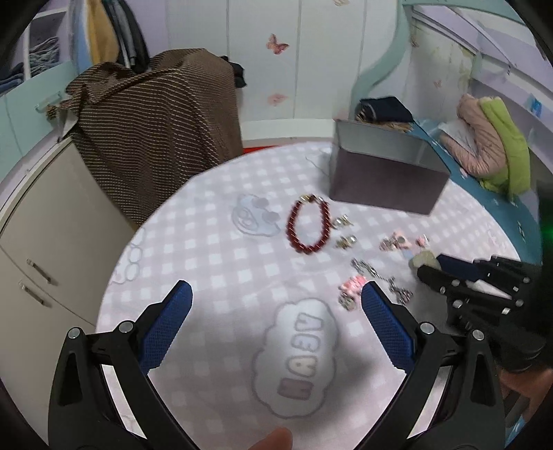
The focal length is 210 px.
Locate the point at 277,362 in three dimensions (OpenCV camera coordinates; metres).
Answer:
(0.000, 0.100, 0.128)

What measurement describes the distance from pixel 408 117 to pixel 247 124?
98.7 cm

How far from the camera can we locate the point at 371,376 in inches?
4.51

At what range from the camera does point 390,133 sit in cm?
24.5

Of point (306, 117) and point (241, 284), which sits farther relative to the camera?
point (306, 117)

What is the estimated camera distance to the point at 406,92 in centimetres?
108.7

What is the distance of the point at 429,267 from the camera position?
15.1cm

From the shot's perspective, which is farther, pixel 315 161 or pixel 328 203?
pixel 315 161

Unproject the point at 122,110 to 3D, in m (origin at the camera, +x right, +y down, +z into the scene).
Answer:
(-0.443, -0.322, 0.423)

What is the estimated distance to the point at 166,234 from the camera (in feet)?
0.682

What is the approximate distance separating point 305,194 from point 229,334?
17.5 centimetres

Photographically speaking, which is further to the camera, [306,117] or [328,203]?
[306,117]

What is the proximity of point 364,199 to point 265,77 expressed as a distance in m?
1.161

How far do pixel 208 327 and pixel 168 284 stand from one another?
5.7 centimetres

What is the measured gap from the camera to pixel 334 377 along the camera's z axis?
0.118 metres

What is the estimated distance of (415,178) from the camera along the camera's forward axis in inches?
7.57

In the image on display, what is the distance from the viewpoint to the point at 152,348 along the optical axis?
2.41 inches
